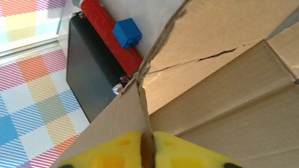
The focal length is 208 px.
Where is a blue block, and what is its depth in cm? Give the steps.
Pixel: (126, 32)
Endpoints: (119, 21), (135, 46)
Size in pixels = √((135 - 119)² + (46 - 21)²) = 30 px
Actual size ≈ 5.4 cm
Depth = focal length × actual size / size in pixels = 208 × 5.4 / 30 = 37.4 cm
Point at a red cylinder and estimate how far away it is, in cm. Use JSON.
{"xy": [107, 34], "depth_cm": 39.3}
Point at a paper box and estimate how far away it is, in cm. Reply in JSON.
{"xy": [226, 95], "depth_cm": 24.6}
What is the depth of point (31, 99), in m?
0.77
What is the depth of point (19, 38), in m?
0.71
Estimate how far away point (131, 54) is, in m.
0.38
